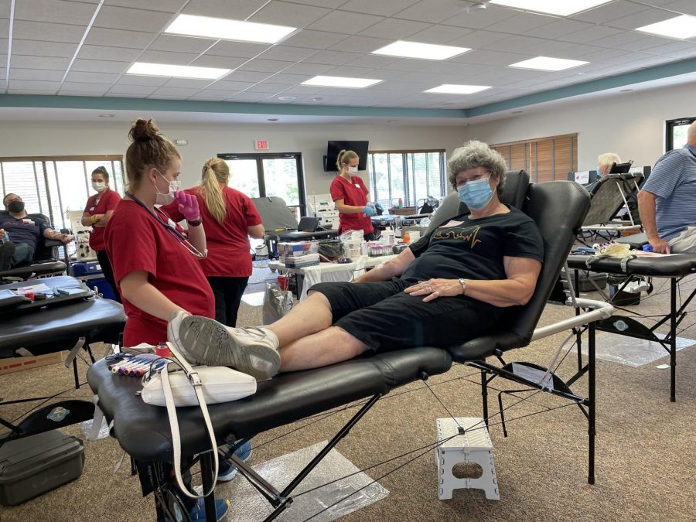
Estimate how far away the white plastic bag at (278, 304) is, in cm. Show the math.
Endpoints: (273, 283), (273, 322)
Actual size ≈ 27.4 cm
Size in pixels = 322 − 283 = 39 px
Focal length ≈ 500 px
Depth = focal length × actual size / size in pixels = 500 × 27.4 / 39 = 351.3 cm
